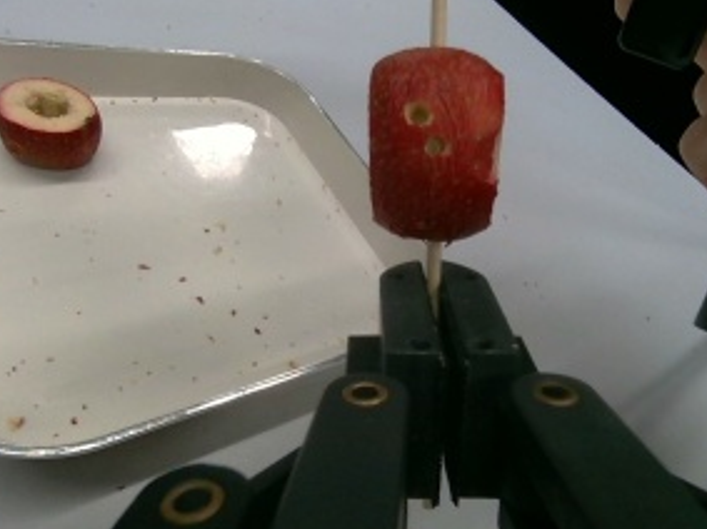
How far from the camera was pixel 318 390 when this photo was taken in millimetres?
164

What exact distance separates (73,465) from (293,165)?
5.52 inches

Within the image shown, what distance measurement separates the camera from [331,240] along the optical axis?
0.678 feet

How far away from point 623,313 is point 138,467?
22.0 cm

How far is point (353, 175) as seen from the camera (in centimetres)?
22.0

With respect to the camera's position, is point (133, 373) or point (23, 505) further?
point (133, 373)

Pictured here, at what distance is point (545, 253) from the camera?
26.2 cm

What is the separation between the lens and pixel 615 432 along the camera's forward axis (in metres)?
0.060

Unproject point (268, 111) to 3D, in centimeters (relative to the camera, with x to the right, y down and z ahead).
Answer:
(-3.8, -6.9, 24.8)

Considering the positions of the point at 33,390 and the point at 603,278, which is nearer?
the point at 33,390

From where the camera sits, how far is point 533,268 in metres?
0.250

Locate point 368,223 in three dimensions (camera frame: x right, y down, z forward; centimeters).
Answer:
(0.6, -1.6, 21.4)

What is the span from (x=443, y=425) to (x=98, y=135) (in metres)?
0.156

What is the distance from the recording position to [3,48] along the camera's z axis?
0.617 feet

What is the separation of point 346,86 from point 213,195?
13.1 centimetres

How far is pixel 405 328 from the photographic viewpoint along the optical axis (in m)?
0.081

